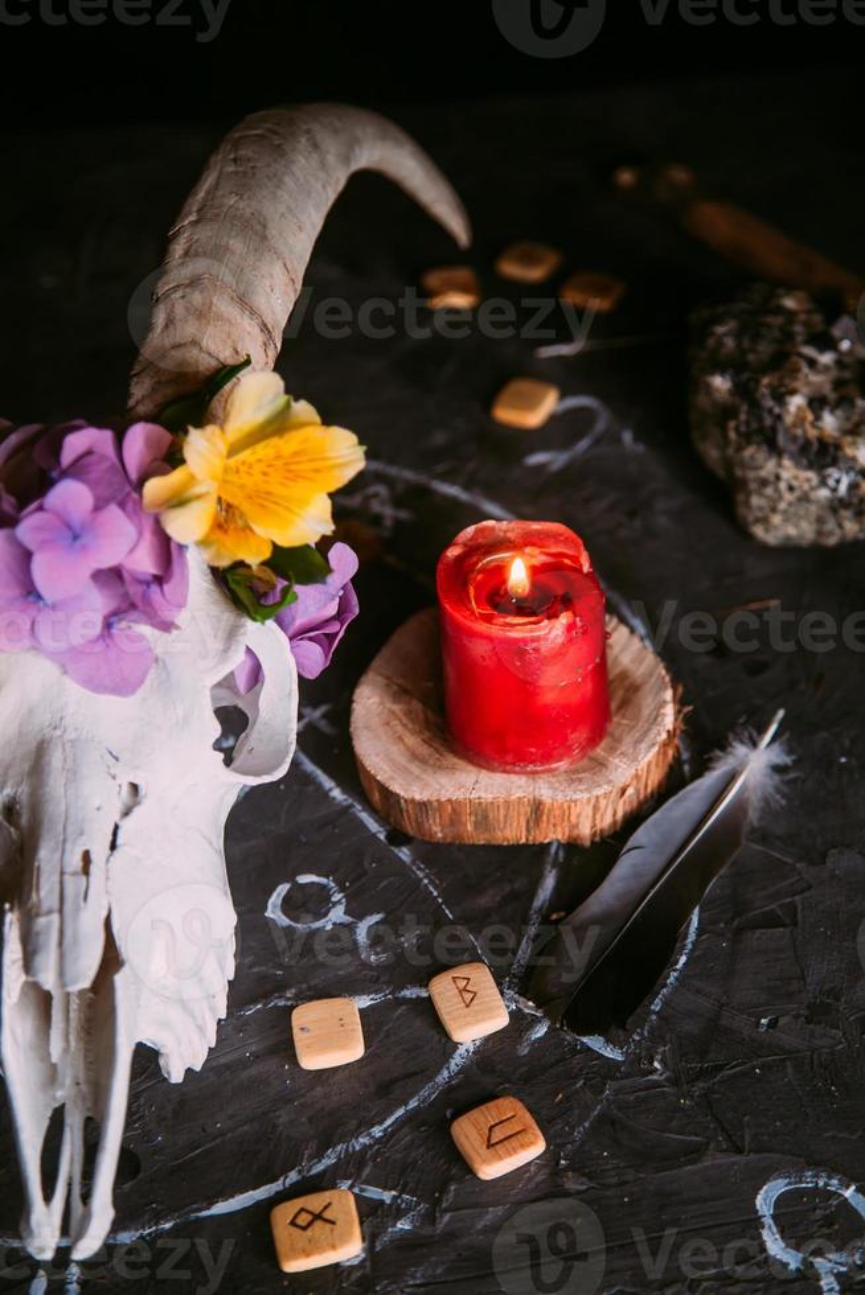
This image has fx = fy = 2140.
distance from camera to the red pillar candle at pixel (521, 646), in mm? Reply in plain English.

The red pillar candle at pixel (521, 646) is at a depth of 695 mm.

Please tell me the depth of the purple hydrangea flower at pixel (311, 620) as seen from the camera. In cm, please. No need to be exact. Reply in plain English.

Measured from the camera, the purple hydrangea flower at pixel (311, 620) is 67 cm away.

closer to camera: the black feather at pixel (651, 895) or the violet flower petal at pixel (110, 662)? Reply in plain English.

Comparing the black feather at pixel (651, 895) and the violet flower petal at pixel (110, 662), the smaller distance from the camera belongs to the violet flower petal.

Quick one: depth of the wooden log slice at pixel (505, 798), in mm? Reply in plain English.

Looking through the camera, the wooden log slice at pixel (505, 798) is about 717 mm away.

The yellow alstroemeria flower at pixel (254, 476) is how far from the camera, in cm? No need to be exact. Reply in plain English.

The z-distance from the camera to the yellow alstroemeria flower at pixel (254, 476) is 61 cm.

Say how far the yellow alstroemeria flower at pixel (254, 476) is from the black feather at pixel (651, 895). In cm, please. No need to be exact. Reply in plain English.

The estimated distance from the black feather at pixel (651, 895) to the yellow alstroemeria flower at pixel (254, 476) is 20 cm.

